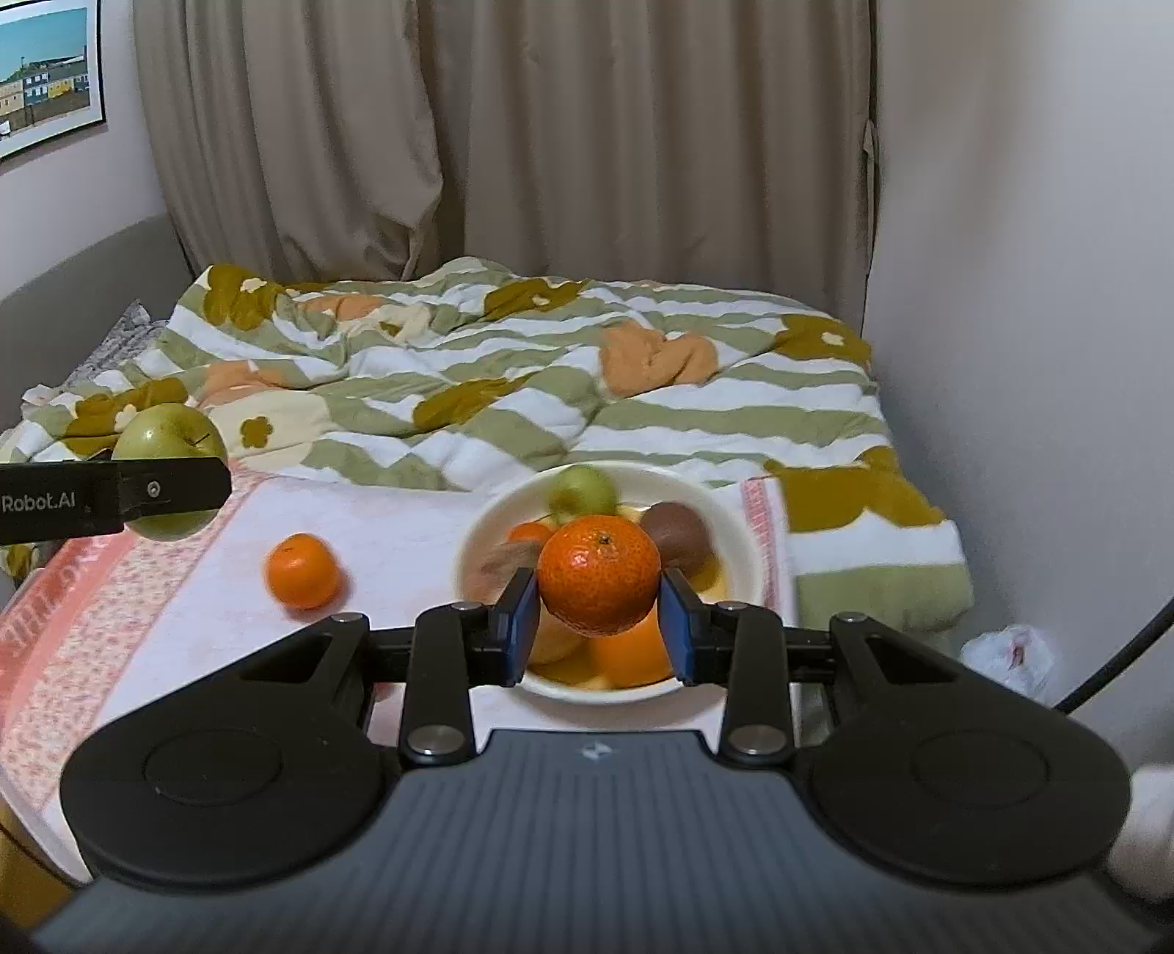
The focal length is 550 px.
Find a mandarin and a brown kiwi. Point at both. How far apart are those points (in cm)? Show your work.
Mandarin: pixel (601, 564), depth ≈ 13.0 cm
Brown kiwi: pixel (679, 531), depth ≈ 34.6 cm
Offset across the image ≈ 5.8 cm
Depth offset = 34.6 − 13.0 = 21.6 cm
Straight-line distance = √(offset across the image² + depth offset²) = √(5.8² + 21.6²) = 22.4 cm
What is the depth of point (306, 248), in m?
1.358
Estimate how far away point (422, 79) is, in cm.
107.5
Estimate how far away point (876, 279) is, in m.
1.154
